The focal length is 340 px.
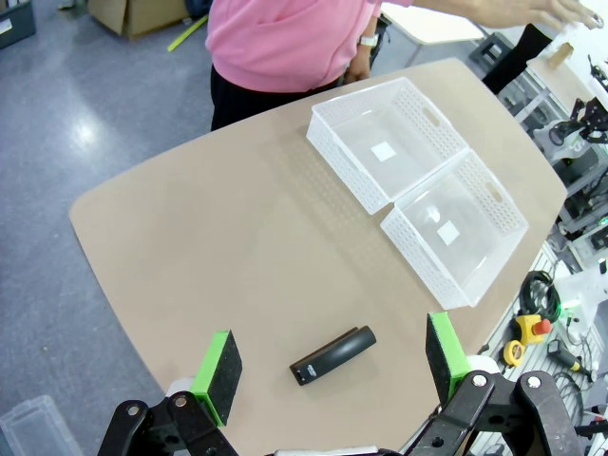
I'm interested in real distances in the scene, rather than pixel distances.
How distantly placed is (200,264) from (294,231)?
155 millimetres

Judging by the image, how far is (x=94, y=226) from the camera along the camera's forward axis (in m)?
0.44

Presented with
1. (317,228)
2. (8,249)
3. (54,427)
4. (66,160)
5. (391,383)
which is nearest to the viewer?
(391,383)

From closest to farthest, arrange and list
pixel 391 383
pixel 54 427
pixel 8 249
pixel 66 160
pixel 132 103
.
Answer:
pixel 391 383 → pixel 54 427 → pixel 8 249 → pixel 66 160 → pixel 132 103

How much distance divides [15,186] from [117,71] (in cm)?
89.6

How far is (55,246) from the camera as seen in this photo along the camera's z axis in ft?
3.95

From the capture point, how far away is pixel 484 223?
69.0 cm

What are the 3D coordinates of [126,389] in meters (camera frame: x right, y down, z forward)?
(-0.674, 0.593, 1.089)

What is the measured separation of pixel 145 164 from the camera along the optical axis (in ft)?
1.67

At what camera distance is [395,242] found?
58.3 centimetres

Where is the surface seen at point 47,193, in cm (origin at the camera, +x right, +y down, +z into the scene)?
(-119.5, -18.5, 127.4)

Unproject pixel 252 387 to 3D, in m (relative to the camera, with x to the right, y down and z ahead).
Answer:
(-0.070, 0.206, 0.426)

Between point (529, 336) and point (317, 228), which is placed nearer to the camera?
point (317, 228)

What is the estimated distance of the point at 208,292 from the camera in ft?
1.51

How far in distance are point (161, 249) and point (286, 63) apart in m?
0.45

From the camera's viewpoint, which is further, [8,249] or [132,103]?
[132,103]

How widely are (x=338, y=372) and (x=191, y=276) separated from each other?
0.823ft

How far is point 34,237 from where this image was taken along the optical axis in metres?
1.18

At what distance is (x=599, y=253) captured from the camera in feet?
6.71

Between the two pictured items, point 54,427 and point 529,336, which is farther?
point 54,427

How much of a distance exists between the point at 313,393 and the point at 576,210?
8.723ft

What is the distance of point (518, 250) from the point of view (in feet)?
2.29

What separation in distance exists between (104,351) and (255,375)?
1.02m
